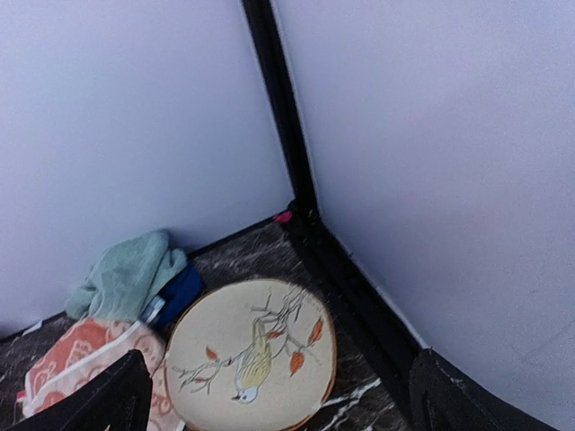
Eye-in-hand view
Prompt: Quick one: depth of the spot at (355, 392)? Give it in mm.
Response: 268mm

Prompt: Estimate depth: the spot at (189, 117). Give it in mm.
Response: 395mm

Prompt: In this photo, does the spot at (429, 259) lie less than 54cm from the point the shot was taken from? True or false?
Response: true

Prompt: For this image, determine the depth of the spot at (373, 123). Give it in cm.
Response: 25.0cm

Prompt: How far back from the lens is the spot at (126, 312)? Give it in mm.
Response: 316mm

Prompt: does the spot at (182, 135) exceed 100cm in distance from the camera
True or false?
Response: false

